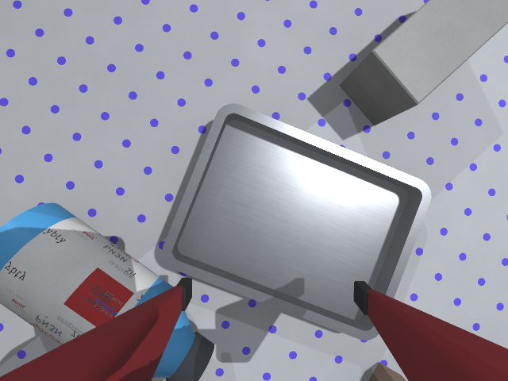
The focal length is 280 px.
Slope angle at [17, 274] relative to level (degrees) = 5
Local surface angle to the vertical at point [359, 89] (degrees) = 0
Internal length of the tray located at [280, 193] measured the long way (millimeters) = 139
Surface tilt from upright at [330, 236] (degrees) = 90
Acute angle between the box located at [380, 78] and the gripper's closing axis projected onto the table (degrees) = 43
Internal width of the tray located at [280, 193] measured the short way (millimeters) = 100
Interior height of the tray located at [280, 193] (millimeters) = 15
